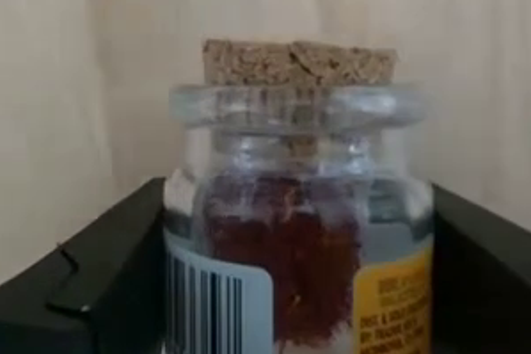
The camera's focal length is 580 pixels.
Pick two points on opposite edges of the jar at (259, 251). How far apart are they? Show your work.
Real size ≈ 3.7 cm
Endpoints: (167, 251), (430, 251)
Size in the image = 430 − 167 = 263 px
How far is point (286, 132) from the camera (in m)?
0.08
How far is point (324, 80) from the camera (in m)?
0.08
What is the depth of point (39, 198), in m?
0.13
